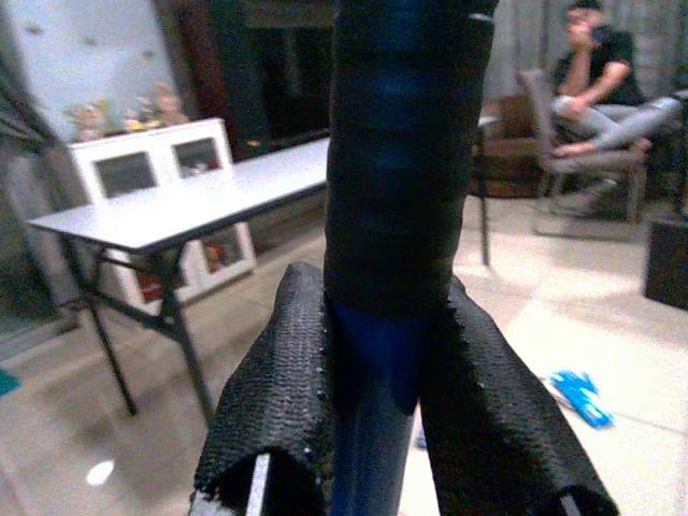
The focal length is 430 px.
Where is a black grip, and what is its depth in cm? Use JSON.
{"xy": [410, 58], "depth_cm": 5.9}
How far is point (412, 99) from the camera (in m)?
0.06
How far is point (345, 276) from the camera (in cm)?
7.3
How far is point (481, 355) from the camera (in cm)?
6.9
